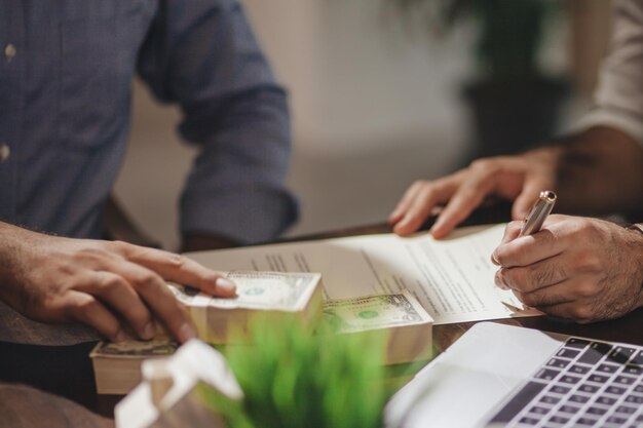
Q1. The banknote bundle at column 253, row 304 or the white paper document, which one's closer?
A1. the banknote bundle

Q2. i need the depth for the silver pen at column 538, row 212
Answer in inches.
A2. 42.9 inches

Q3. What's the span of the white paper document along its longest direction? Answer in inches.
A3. 13.5 inches

